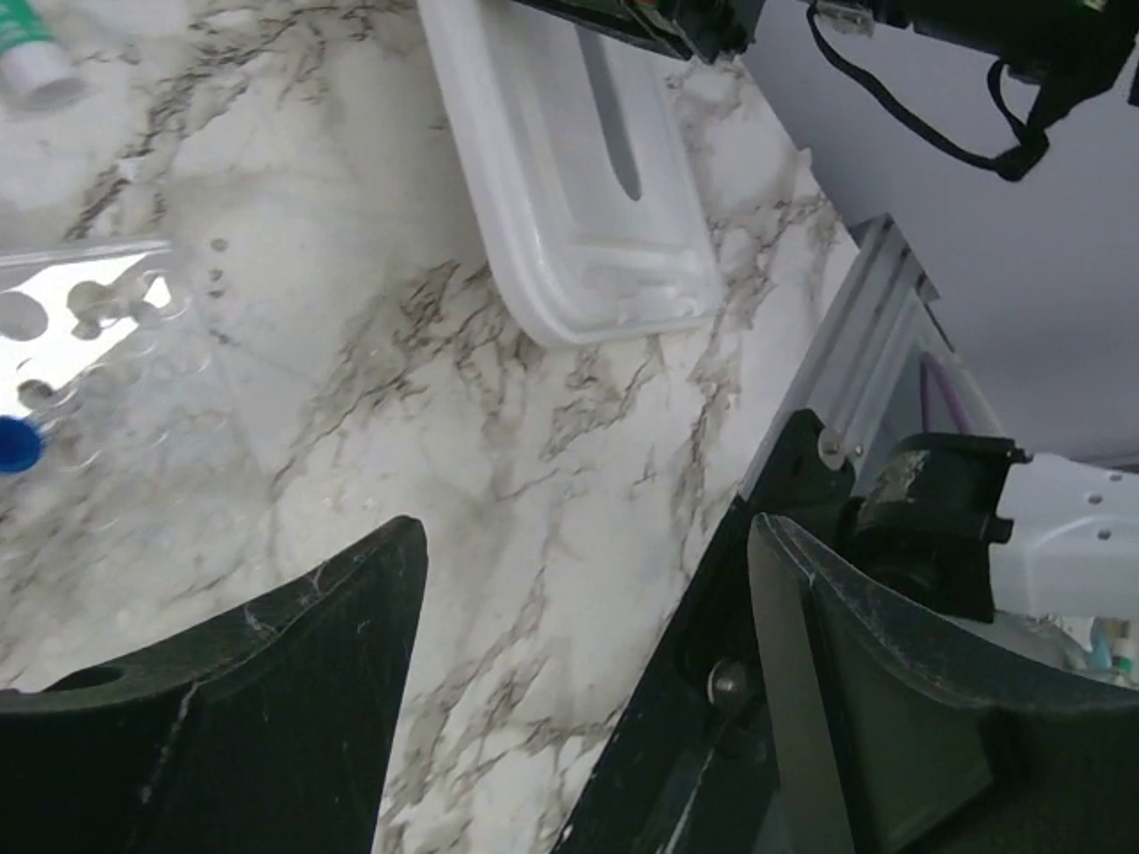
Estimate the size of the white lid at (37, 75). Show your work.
Actual span ~ 1.9 cm
Endpoints: (12, 90), (66, 59)
Span in the image = sqrt((66 - 12)**2 + (90 - 59)**2) = 62 px
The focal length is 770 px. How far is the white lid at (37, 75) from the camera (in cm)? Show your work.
Distance from the camera = focal length * actual span / span in the image = 770 * 1.9 / 62 = 23.6 cm
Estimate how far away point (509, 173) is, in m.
0.266
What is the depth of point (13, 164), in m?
0.249
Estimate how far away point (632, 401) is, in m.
0.416
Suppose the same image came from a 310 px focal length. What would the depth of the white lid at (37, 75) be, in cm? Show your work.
Distance from the camera = focal length * actual span / span in the image = 310 * 1.9 / 62 = 9.5 cm
